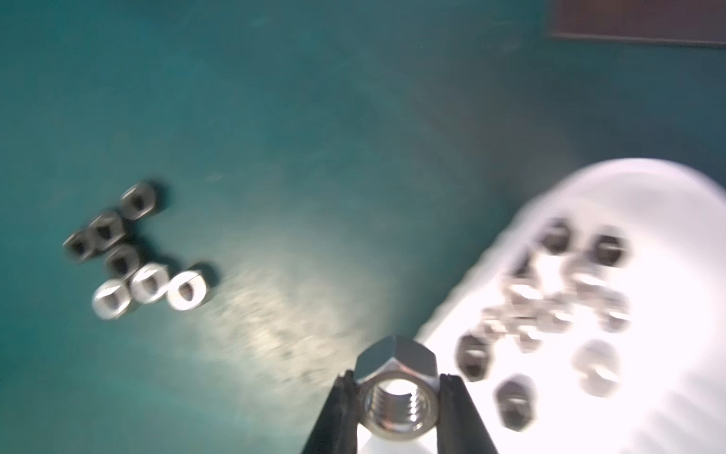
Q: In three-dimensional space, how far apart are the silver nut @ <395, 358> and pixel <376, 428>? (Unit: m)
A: 0.021 meters
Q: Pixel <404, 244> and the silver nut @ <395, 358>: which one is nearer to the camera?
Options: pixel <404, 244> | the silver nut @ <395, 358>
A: the silver nut @ <395, 358>
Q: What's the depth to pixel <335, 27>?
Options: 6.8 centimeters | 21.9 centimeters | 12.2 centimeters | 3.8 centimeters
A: 21.9 centimeters
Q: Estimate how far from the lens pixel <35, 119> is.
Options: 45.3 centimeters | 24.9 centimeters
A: 24.9 centimeters
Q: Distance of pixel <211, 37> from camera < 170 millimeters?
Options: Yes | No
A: No
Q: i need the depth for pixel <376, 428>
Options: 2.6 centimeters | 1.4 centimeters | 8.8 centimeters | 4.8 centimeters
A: 8.8 centimeters
